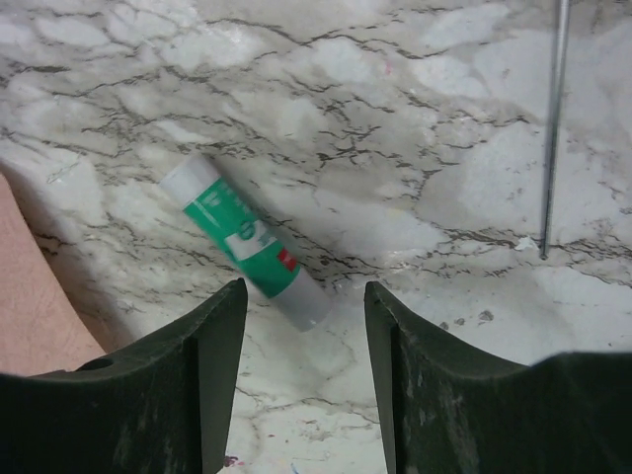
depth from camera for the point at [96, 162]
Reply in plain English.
That's 152 millimetres.
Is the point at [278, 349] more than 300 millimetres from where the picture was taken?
no
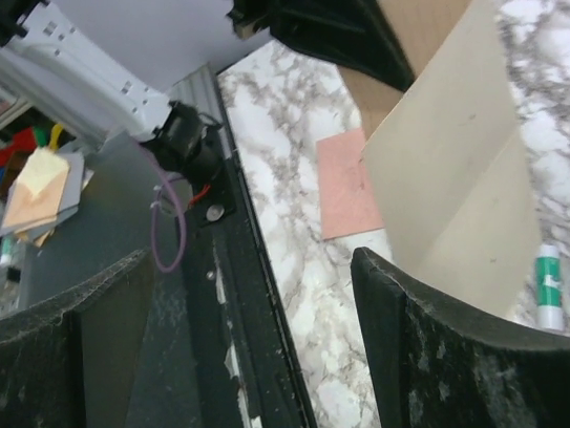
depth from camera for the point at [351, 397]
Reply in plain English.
That's 438 millimetres.
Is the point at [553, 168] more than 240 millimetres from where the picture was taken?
yes
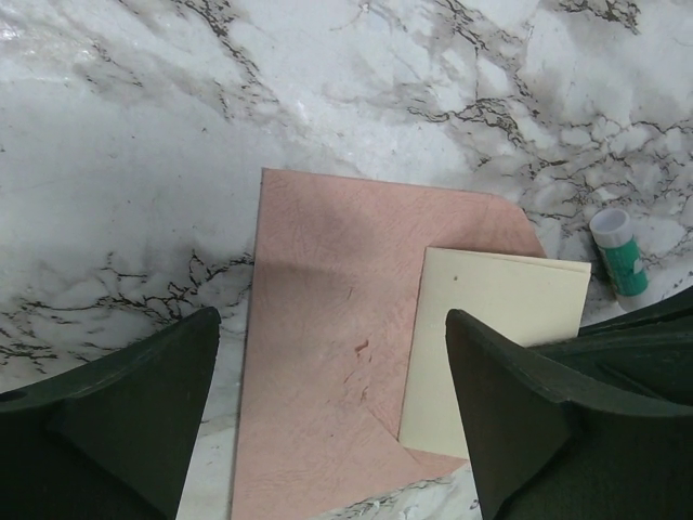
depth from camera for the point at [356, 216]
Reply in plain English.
That's 168 millimetres.
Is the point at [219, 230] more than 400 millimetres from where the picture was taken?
no
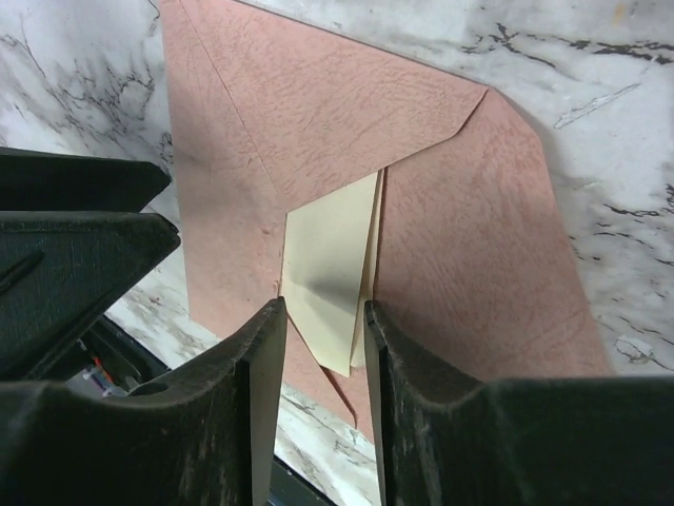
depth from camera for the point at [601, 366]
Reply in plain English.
That's 111 millimetres.
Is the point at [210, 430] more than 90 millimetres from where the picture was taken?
no
